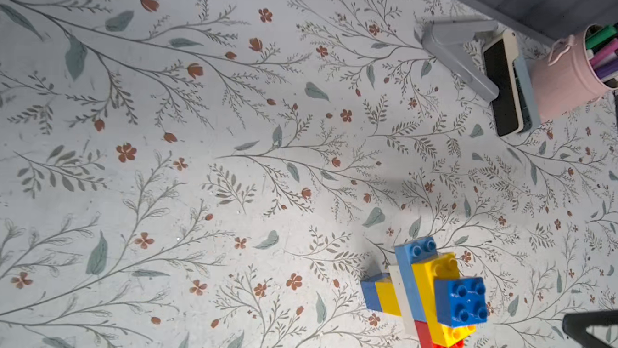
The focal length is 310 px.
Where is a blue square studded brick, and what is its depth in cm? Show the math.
Location: (460, 293)
Edge pixels: (436, 304), (485, 301)
Apparent size = √((485 - 436)² + (304 - 301)²) = 49 px
Actual size ≈ 3.6 cm
Distance from the camera = focal length · actual size / apparent size = 310 · 3.6 / 49 = 22.8 cm
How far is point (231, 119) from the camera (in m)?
0.331
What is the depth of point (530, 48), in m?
0.564
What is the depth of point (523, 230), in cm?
48.5
